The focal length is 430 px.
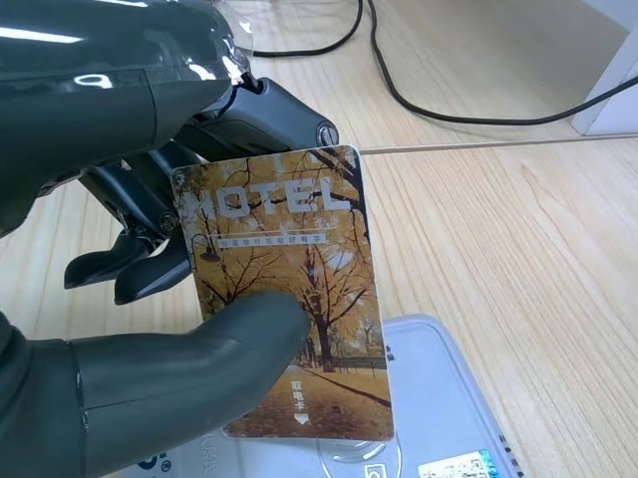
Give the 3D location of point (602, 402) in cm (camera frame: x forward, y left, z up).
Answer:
(18.1, -11.6, -6.7)

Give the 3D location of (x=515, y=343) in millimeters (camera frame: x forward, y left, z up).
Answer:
(195, -87, -46)

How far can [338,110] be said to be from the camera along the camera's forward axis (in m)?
0.32

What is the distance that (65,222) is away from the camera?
210 millimetres

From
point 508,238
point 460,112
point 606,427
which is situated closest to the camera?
point 606,427

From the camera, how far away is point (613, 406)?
0.18 m

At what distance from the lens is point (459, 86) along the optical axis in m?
0.37

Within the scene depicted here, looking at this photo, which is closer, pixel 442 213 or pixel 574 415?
pixel 574 415

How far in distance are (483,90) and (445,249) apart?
0.662ft

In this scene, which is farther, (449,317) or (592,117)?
(592,117)

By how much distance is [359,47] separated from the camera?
0.40m

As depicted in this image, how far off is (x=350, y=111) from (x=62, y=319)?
23.2 centimetres

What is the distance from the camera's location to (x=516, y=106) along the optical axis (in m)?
0.35

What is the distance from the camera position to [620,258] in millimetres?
245

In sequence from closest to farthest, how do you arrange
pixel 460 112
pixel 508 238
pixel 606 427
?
pixel 606 427 < pixel 508 238 < pixel 460 112

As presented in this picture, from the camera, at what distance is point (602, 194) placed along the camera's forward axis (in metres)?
0.28

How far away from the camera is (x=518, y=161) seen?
0.976 feet

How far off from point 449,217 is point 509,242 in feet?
0.11

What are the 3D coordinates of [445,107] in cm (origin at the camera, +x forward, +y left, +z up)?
(33.8, -9.6, 10.2)

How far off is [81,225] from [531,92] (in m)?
0.36

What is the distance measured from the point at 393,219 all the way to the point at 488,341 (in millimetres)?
81

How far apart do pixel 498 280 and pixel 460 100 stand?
0.605ft

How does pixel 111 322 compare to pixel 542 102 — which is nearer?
pixel 111 322
